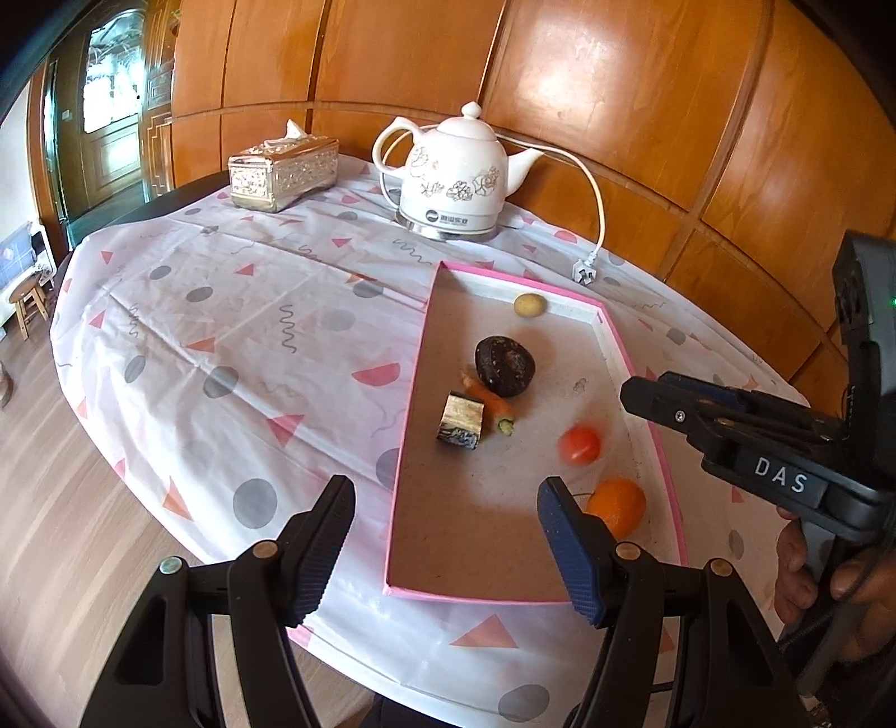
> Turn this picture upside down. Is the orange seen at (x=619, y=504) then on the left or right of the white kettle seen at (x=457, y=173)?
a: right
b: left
b: left
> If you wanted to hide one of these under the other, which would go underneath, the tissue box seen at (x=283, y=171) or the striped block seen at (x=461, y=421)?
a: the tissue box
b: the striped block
b: the striped block
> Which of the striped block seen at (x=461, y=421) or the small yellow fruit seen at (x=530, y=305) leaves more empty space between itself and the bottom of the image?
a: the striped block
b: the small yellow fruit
b: the small yellow fruit
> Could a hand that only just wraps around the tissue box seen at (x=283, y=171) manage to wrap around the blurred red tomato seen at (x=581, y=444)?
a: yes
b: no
a: yes
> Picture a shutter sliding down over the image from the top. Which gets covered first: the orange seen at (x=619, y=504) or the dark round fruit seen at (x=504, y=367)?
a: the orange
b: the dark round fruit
b: the dark round fruit
